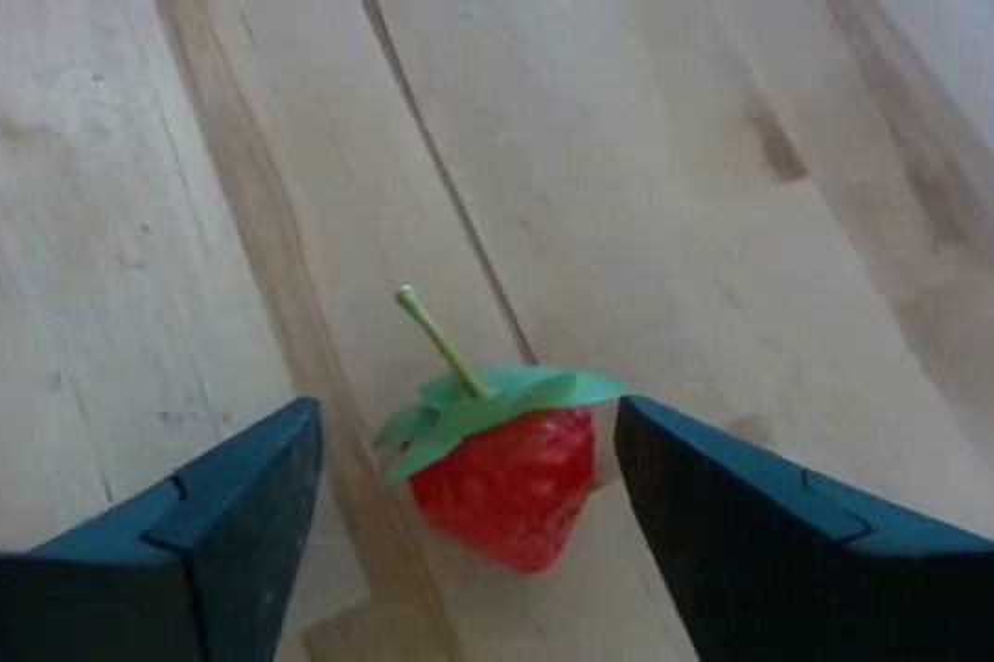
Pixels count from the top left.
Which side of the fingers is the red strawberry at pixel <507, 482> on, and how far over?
3 millimetres to the right.
